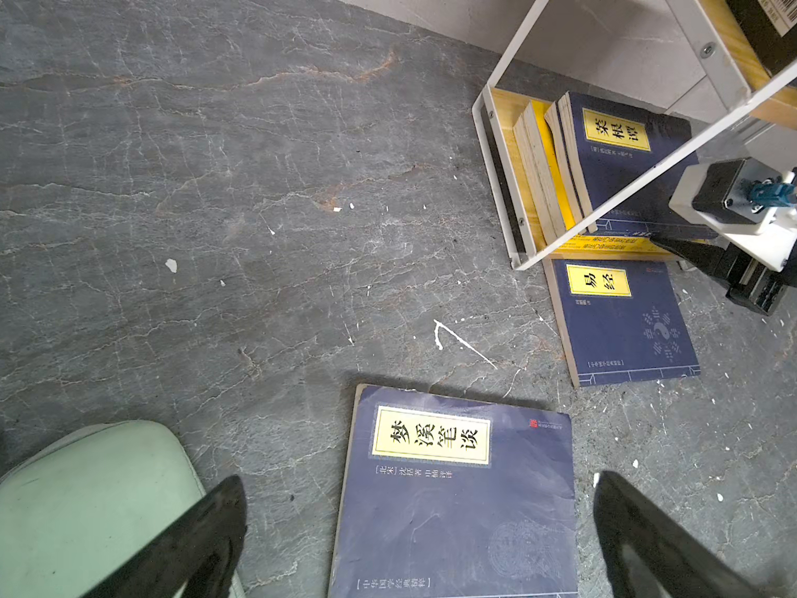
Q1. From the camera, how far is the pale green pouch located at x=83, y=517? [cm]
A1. Close to 16.1 cm.

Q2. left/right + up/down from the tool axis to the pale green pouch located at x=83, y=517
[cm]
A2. 15.4 cm to the left and 6.8 cm down, roughly.

